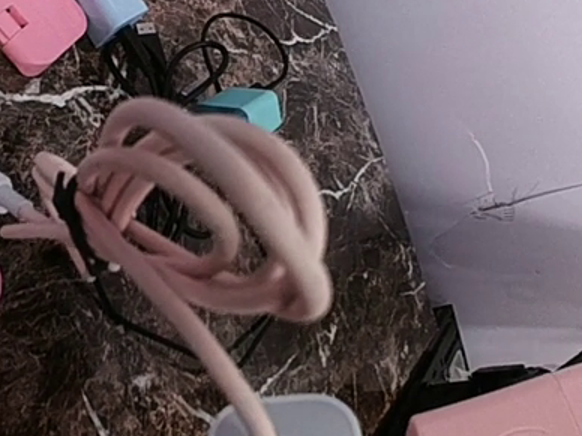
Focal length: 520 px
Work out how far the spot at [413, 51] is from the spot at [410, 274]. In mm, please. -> Just about 296 mm.
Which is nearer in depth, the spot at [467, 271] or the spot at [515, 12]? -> The closer one is the spot at [515, 12].
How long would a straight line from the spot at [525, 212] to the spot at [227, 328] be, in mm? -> Close to 483 mm.
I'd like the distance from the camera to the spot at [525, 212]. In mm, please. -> 642 mm, roughly.
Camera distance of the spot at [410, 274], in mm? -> Close to 606 mm.
